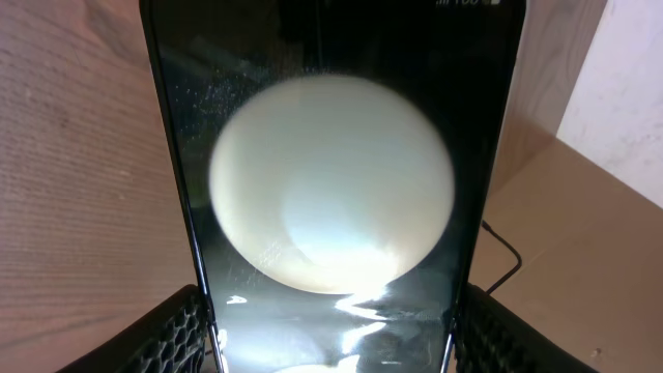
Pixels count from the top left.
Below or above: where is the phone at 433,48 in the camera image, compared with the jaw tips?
Above.
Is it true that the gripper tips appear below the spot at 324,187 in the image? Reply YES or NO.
YES.
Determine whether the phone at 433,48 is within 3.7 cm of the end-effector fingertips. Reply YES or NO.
NO.
